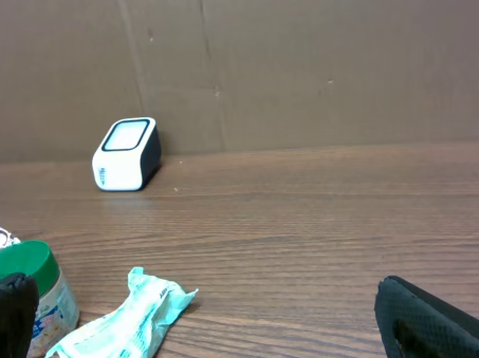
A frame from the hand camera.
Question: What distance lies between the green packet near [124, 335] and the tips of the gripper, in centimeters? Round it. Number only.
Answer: 22

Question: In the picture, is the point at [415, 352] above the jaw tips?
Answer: no

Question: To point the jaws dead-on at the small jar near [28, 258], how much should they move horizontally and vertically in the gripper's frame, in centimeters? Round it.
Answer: left 16 / down 13

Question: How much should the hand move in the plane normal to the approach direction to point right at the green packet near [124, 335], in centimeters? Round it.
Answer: left 7 / down 17

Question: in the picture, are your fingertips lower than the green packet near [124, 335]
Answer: no

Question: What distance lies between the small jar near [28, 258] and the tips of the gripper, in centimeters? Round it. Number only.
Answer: 26

